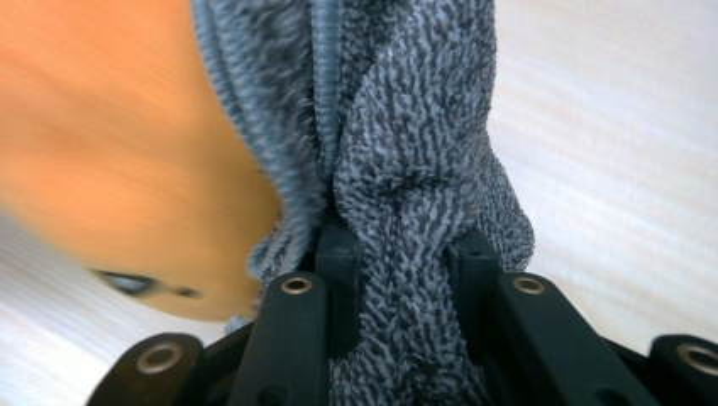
Query: Give an estimate of the distance between the stretchy grey knit cloth @ (405, 127) and pixel (598, 257).
(A) 15 centimeters (B) 22 centimeters
Result: (A)
Query: Pixel (652, 210) is how far from the camera?
(A) 38 centimeters (B) 80 centimeters (C) 9 centimeters (D) 18 centimeters
Result: (D)
Query: what is distance of the stretchy grey knit cloth @ (405, 127) to the camera
(A) 12 centimeters (B) 7 centimeters (C) 5 centimeters
Result: (B)
Query: Guess how far pixel (651, 126) is from the lens.
(A) 74 centimeters (B) 38 centimeters (C) 141 centimeters (D) 20 centimeters
Result: (D)
Query: Please give distance of pixel (710, 134) from pixel (657, 251).
(A) 3 centimeters (B) 8 centimeters (C) 5 centimeters
Result: (B)
